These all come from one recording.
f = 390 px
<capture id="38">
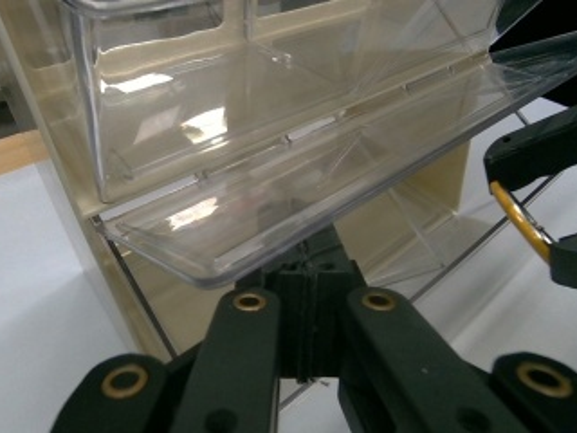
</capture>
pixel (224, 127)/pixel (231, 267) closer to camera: Pixel (231, 267).
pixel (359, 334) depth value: 69 mm.
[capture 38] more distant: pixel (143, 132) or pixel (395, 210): Pixel (395, 210).
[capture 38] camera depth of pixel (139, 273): 262 mm.
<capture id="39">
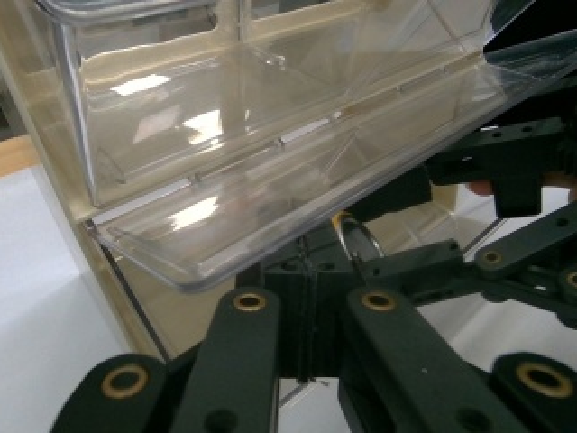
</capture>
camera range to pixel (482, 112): 169 mm.
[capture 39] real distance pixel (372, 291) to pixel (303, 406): 166 mm.
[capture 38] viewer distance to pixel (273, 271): 85 mm.
